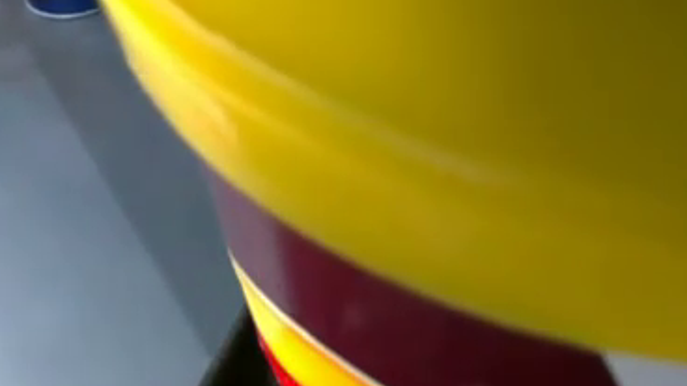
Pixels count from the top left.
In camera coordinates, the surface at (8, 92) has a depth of 14.2 inches.
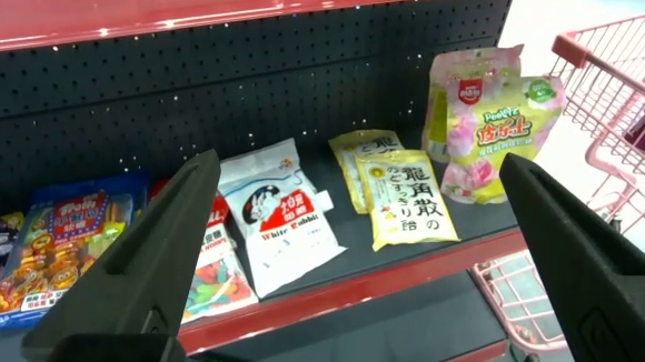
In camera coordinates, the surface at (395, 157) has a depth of 25.3 inches.
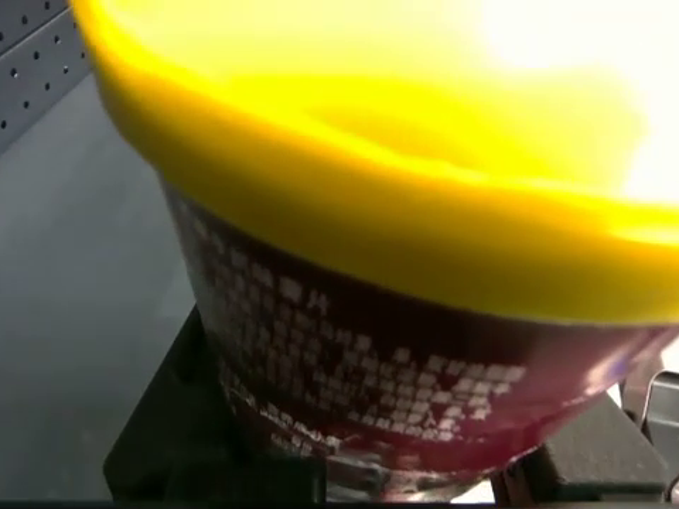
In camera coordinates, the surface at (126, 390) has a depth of 8.5 inches.
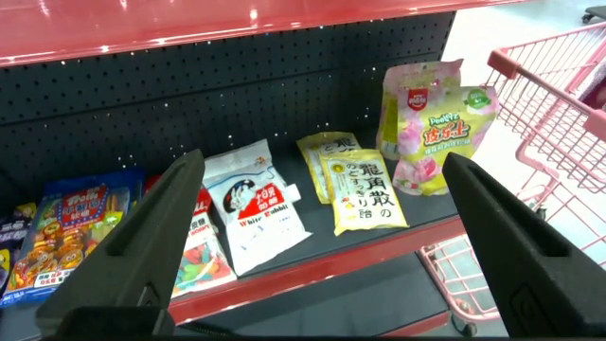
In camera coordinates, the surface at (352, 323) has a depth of 32.0 inches.
